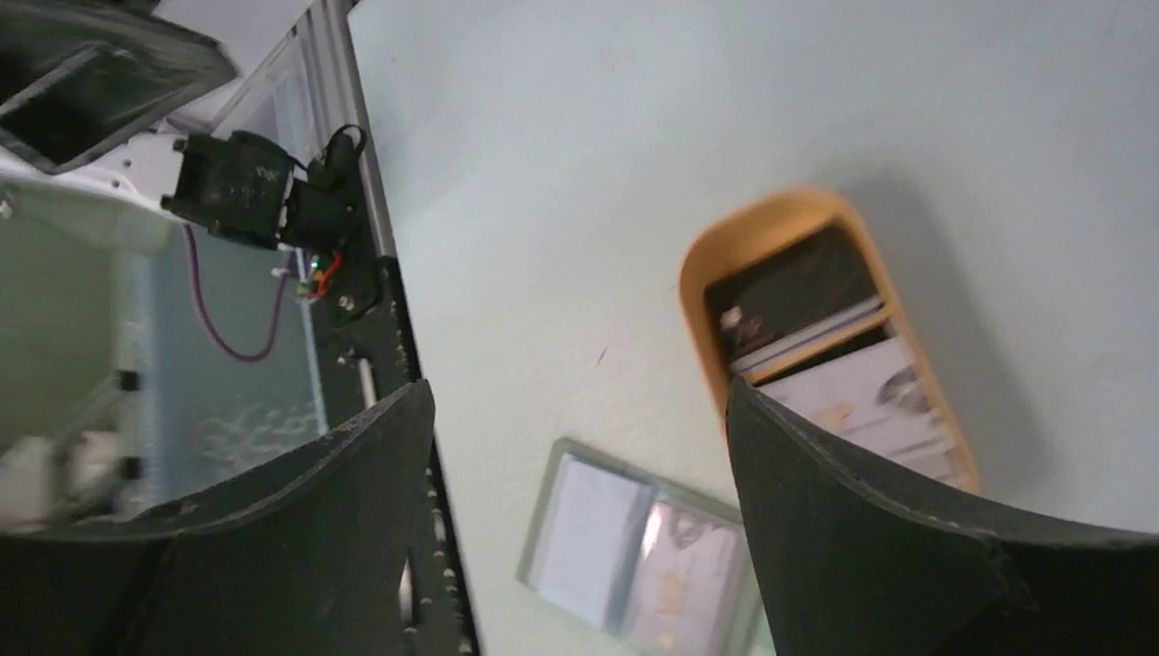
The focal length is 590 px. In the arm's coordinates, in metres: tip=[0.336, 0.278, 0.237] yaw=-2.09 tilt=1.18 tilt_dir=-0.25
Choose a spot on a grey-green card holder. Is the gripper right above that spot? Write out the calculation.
Grey-green card holder: pixel (637, 551)
Going straight down, the gripper lands at: (786, 427)
Error right in the picture ≈ -0.094 m
Error up in the picture ≈ -0.074 m
Picture right, in the arm's axes = (cos(yaw), sin(yaw)) = (cos(-2.09), sin(-2.09)) = (-0.496, -0.868)
Picture up, in the arm's axes = (-sin(yaw), cos(yaw)) = (0.868, -0.496)
Move = error right × picture right + error up × picture up = -0.094 × (-0.496, -0.868) + (-0.074) × (0.868, -0.496) = (-0.018, 0.118) m
Target = tip + move = (0.336, 0.278) + (-0.018, 0.118) = (0.318, 0.396) m
Length of the move = √((-0.018)² + 0.118²) = 0.119 m
Lined up (within 0.02 m)? 0.119 ≥ 0.02, so no
